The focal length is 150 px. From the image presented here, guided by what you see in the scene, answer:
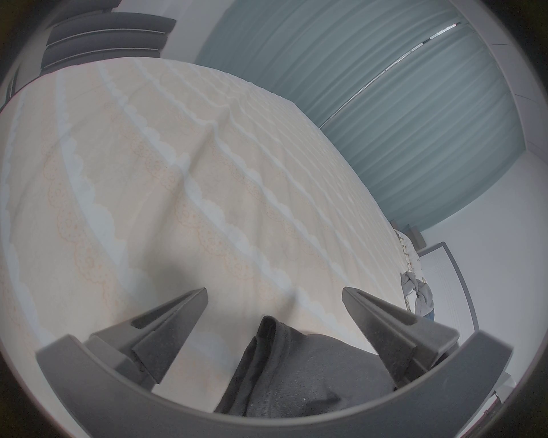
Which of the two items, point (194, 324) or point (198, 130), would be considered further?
point (198, 130)

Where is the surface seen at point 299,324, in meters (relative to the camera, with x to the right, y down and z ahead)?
(0.024, 0.097, 0.118)

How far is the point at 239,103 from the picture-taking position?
0.275m

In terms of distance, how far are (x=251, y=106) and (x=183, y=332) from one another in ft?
1.410

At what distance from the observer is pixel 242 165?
17.4 centimetres

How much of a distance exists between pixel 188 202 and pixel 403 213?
2.017 metres

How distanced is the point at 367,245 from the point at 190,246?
0.398 m

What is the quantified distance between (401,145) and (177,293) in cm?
171.6

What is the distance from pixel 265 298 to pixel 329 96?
5.095ft

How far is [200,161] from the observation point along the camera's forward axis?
133 millimetres

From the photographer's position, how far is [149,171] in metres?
0.094

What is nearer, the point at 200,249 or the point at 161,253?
the point at 161,253

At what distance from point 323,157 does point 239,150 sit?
1.242ft

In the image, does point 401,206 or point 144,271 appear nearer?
point 144,271

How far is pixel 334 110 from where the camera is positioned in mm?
1079

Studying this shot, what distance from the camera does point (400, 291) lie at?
0.416 metres

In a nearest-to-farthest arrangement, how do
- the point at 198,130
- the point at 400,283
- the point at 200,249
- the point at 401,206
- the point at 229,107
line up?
the point at 200,249 < the point at 198,130 < the point at 229,107 < the point at 400,283 < the point at 401,206

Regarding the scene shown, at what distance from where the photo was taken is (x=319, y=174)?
34.6 cm

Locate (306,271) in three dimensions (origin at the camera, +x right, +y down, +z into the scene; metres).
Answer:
(0.038, 0.058, 0.157)

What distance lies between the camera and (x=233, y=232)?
0.406 ft

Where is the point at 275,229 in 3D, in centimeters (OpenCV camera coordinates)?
(0.2, 1.1, 15.8)

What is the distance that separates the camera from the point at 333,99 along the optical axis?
1.027m

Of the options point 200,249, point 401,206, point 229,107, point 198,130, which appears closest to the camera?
point 200,249
